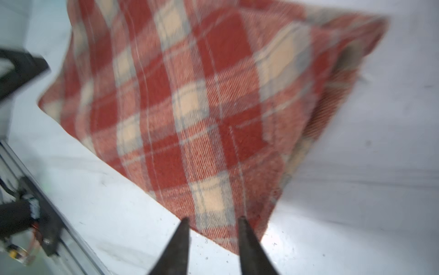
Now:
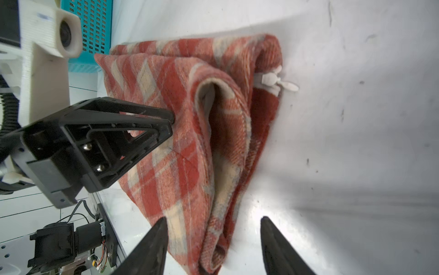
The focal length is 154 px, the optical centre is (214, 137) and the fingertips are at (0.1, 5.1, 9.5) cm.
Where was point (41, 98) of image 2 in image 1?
out of view
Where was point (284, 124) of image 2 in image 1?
[350, 109]
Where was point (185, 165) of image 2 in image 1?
[233, 133]
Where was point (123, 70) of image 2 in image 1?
[126, 3]
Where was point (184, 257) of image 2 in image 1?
[224, 230]
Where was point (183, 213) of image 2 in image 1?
[230, 184]
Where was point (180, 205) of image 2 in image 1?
[226, 176]
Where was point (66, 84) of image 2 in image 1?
out of view
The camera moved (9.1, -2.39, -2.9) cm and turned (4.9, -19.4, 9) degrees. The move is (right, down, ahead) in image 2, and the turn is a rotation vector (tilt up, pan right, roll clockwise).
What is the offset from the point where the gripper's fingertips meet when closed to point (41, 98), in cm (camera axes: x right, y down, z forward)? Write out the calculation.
Match in image 1: out of view, so can't triangulate
Depth by eye: about 12.4 cm
Right of the camera: about -14.0 cm
Down from the camera: about -3.0 cm
Offset = (right, down, depth) - fingertips = (-14.0, -3.0, 12.4) - (0.1, 5.1, 9.5) = (-14.1, -8.1, 2.9) cm
Between the fingers? no
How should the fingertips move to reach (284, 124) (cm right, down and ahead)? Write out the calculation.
Match in image 1: (350, 109)
Lens distortion: small
With the camera's turn undone = (350, 109) rotated by (-4.9, 19.4, -9) degrees = (473, 75)
Shift in x = 473 - 284 = 189 px
Pixels from centre = 473 - 214 = 259 px
Depth = (focal length * move right - pixels from centre * move ahead) / shift = (154 * 9.1 - 259 * (-2.9)) / 189 = (1401.4 - (-751.1)) / 189 = 2152.5 / 189 = 11.4 cm
Right of the camera = (x - centre x) * depth / focal length = (284 - 214) * 11.4 / 154 = 5.2 cm
Down from the camera = (y - centre y) * depth / focal length = (124 - 137) * 11.4 / 154 = -1.0 cm
Offset = (right, down, depth) - fingertips = (5.2, -1.0, 11.4) - (0.1, 5.1, 9.5) = (5.1, -6.1, 1.9) cm
Between the fingers? no
